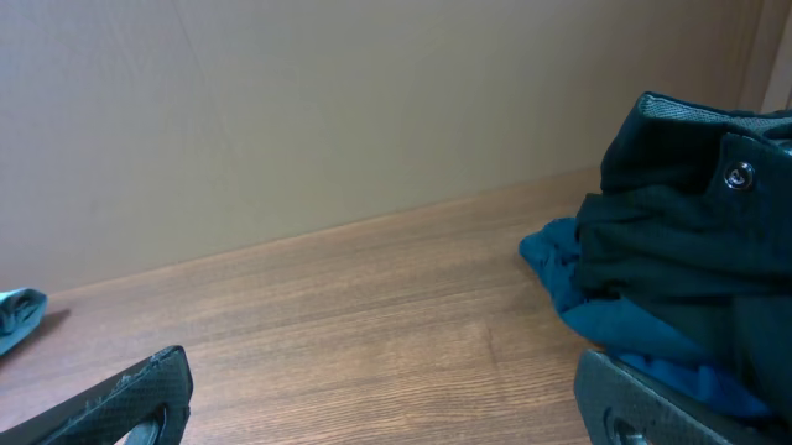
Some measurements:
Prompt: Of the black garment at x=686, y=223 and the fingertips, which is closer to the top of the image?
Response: the black garment at x=686, y=223

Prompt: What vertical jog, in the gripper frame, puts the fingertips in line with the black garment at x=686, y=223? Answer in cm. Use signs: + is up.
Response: -2

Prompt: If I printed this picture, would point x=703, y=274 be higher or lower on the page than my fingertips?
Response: higher

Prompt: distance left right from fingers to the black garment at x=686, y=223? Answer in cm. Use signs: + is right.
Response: 16

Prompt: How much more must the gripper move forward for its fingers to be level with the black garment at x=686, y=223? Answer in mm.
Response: 129

